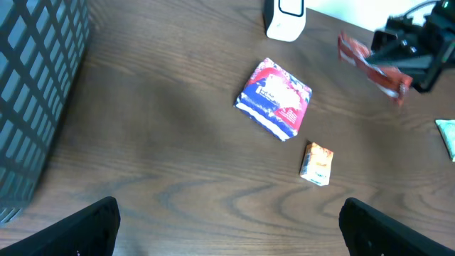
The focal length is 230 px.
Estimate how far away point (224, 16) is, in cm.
55.2
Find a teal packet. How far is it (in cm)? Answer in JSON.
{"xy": [444, 123], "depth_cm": 73.4}
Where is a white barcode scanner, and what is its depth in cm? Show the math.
Pixel: (285, 11)
Edge pixels: (264, 20), (305, 20)
Size in the image = 305 - 264 = 41 px
True size ~ 9.5 cm
Depth = focal length * true size / size in the image = 230 * 9.5 / 41 = 53.3 cm
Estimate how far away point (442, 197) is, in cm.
61.7
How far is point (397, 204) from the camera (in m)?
0.550
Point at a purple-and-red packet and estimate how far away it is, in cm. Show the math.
Pixel: (274, 97)
Edge pixels: (249, 80), (302, 119)
Size in the image = sqrt((302 - 249)**2 + (119 - 80)**2) = 66 px
True size ~ 13.5 cm
Depth = focal length * true size / size in the image = 230 * 13.5 / 66 = 47.0 cm
